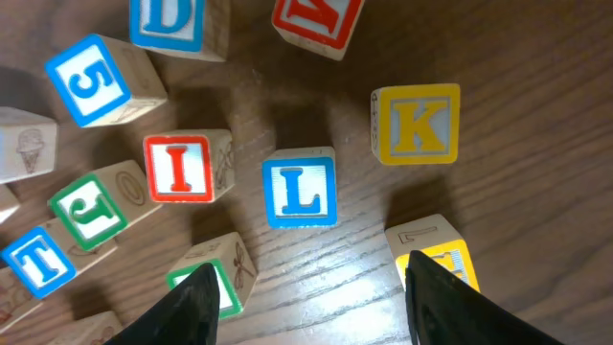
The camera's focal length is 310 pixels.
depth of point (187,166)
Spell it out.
thirteen centimetres
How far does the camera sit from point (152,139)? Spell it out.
thirteen centimetres
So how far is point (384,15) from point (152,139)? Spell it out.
twelve centimetres
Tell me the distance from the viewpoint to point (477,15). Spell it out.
fourteen centimetres
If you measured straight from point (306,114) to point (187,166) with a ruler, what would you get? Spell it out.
six centimetres
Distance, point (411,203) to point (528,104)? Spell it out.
seven centimetres
